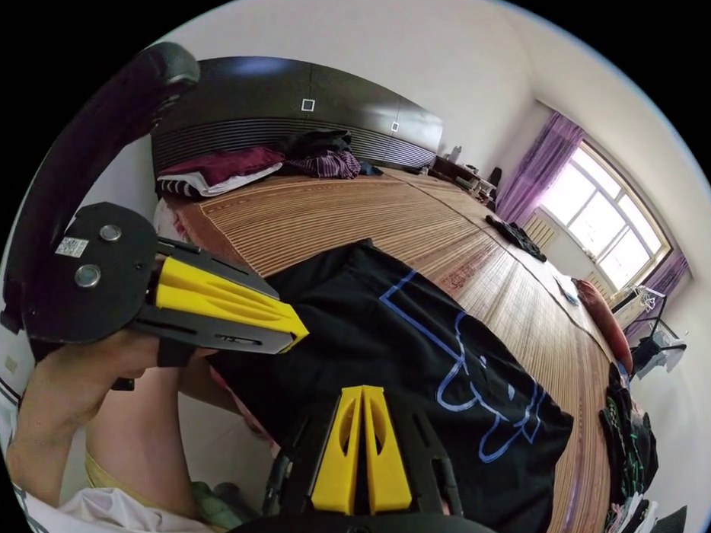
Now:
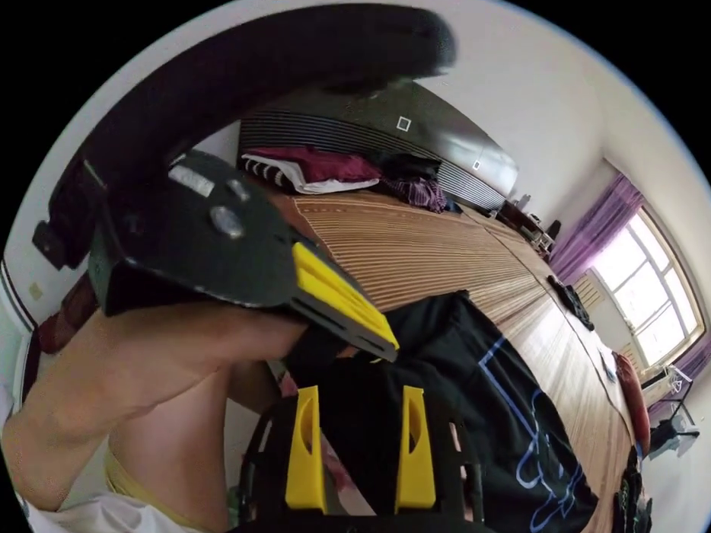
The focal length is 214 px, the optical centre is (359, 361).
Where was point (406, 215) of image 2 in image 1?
[313, 188]
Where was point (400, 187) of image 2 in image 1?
[308, 164]
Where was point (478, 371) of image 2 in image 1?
[375, 303]
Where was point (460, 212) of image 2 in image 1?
[380, 174]
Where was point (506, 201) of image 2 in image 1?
[437, 156]
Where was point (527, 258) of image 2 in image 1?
[458, 203]
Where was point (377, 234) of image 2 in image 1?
[277, 212]
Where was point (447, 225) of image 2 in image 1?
[361, 187]
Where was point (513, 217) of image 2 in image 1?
[447, 170]
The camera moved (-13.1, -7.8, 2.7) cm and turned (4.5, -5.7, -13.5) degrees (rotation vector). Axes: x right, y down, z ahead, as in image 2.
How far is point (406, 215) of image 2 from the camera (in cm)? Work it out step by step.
Same point in image 1: (313, 188)
Lens distortion: too large to triangulate
Depth ≈ 66.9 cm
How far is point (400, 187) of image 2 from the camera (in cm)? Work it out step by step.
Same point in image 1: (308, 164)
Lens distortion: too large to triangulate
Depth ≈ 75.7 cm
